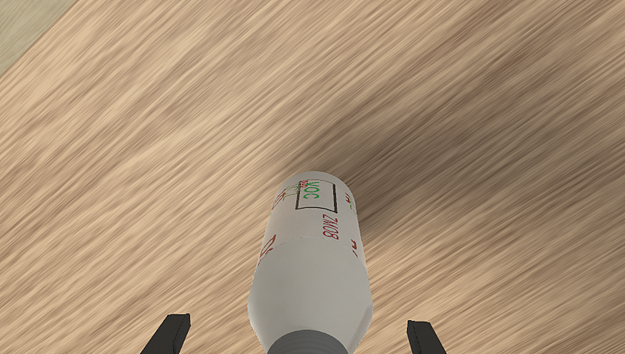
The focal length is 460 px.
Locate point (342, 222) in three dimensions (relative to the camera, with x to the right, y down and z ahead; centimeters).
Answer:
(1.4, 2.2, 21.9)

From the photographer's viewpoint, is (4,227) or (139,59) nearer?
(139,59)

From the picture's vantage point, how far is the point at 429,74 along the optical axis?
0.258 meters

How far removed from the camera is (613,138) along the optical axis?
0.268 m

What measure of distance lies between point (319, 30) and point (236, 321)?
19.9 cm

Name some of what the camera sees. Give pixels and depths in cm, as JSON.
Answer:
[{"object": "bottle", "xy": [311, 271], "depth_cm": 17.5}]

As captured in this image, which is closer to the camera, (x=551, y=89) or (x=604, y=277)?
(x=551, y=89)

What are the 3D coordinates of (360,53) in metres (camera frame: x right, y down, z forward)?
(0.026, -0.069, 0.255)

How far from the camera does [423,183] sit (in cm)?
27.9

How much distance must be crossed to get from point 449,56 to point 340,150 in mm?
81

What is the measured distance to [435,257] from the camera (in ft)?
0.972

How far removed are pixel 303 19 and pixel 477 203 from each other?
0.498 feet

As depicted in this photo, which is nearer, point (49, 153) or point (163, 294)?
point (49, 153)

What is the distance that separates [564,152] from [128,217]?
10.64 inches

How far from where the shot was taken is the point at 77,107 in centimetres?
26.8

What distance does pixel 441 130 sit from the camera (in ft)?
0.880

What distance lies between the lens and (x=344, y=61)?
256 millimetres

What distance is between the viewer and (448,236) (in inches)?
11.45
